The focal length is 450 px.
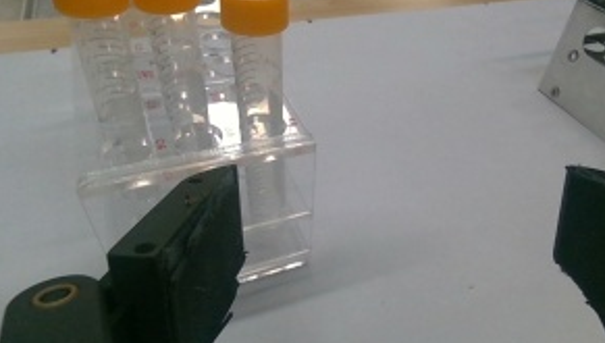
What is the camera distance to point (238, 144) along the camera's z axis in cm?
16.4

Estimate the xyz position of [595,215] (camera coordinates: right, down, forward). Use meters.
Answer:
(0.057, 0.008, 0.082)

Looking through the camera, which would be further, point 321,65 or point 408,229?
point 321,65

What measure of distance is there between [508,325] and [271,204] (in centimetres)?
11.7

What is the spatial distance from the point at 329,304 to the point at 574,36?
10.10 inches

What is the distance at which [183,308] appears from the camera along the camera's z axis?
7.0cm

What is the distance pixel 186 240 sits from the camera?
0.242 feet

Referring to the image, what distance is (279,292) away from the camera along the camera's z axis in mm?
201

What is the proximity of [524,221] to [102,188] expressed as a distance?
0.673 feet

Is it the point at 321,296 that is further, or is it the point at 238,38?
the point at 321,296

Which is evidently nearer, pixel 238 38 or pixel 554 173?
pixel 238 38

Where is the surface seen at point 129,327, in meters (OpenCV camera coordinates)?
(-0.025, 0.023, 0.068)

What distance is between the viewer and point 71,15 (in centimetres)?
14.4

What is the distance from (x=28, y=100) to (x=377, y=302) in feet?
0.825

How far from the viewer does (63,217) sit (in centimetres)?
23.2

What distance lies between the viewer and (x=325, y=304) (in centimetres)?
19.7

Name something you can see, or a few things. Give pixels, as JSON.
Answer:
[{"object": "clear plastic rack", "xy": [277, 219]}]

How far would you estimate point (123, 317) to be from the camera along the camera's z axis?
67 mm
